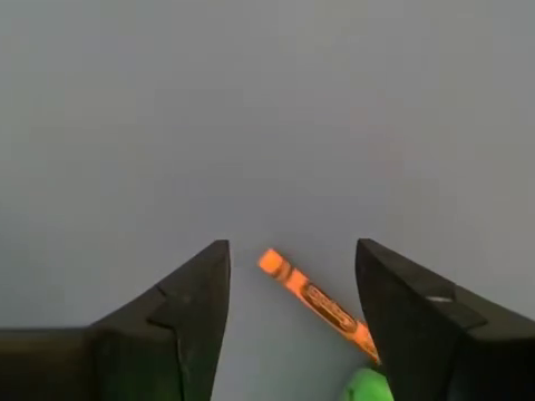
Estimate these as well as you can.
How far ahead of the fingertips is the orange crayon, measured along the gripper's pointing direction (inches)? 1.1 inches
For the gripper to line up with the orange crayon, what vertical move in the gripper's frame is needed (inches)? 1.0 inches down
